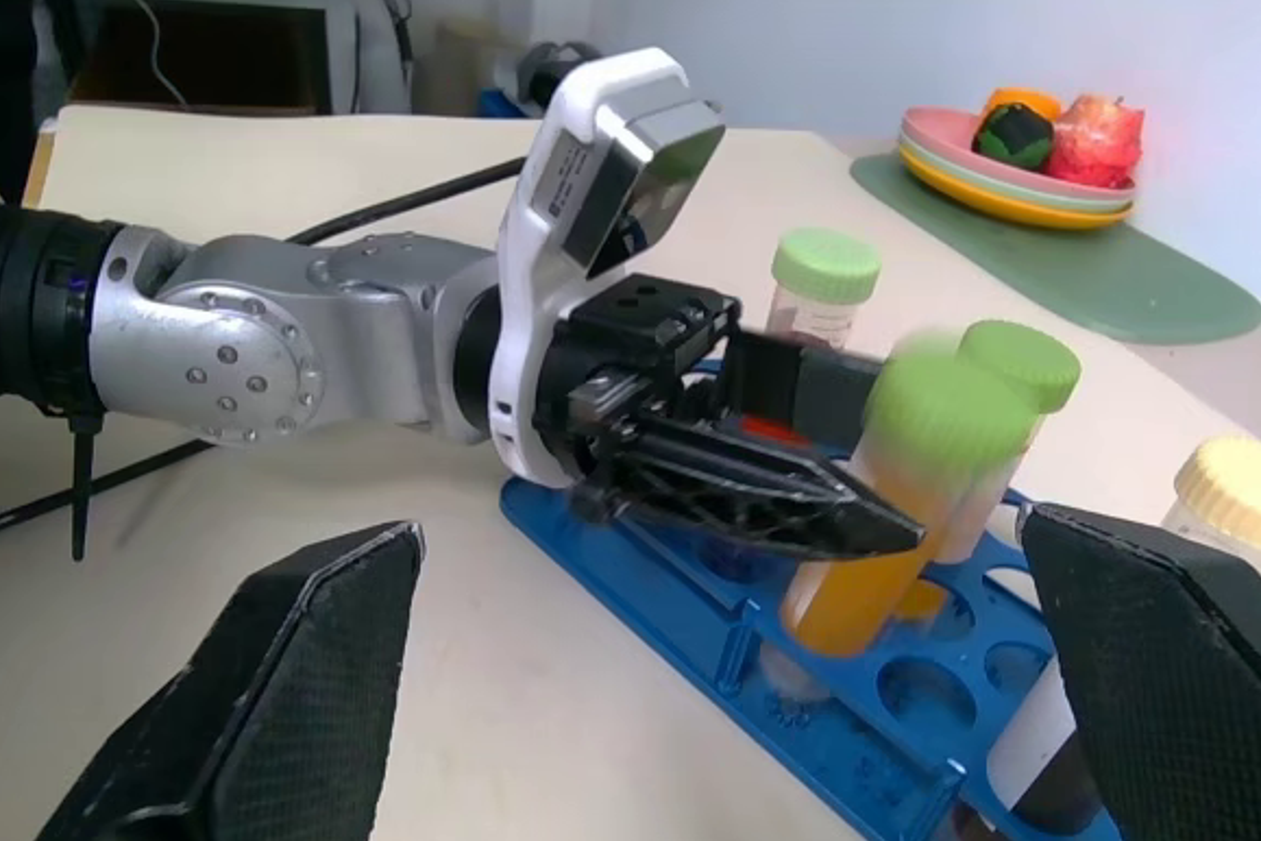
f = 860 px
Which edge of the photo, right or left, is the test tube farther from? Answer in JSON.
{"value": "left"}
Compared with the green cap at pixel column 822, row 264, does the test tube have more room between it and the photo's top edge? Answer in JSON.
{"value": "yes"}
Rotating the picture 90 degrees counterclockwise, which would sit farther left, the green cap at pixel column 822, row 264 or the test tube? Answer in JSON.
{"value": "the green cap"}
